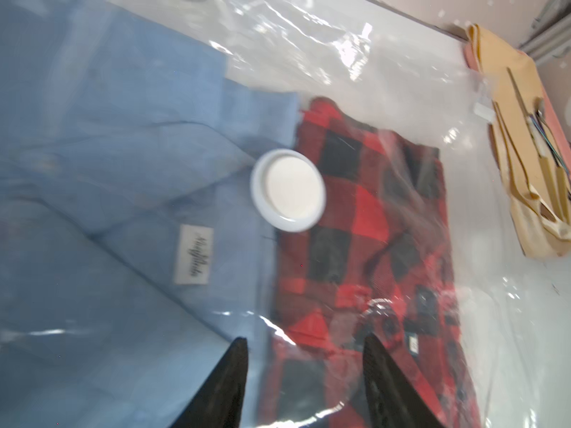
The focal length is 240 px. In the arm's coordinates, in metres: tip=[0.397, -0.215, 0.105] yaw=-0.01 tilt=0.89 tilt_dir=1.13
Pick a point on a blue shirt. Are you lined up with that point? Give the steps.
Blue shirt: at (111, 148)
Going straight down, the gripper lands at: (259, 326)
Error right in the image ≈ -0.092 m
Error up in the image ≈ 0.092 m
Image right, in the arm's axes = (cos(yaw), sin(yaw)) = (cos(-0.01), sin(-0.01)) = (1.000, -0.010)
Image up, in the arm's axes = (-sin(yaw), cos(yaw)) = (0.010, 1.000)
Move = error right * image right + error up * image up = -0.092 * (1.000, -0.010) + 0.092 * (0.010, 1.000) = (-0.091, 0.093) m
New position = tip + move = (0.397, -0.215) + (-0.091, 0.093) = (0.306, -0.122) m
Length of the move = sqrt((-0.091)^2 + 0.093^2) = 0.130 m
Lined up (within 0.02 m)? 0.130 >= 0.02, so no
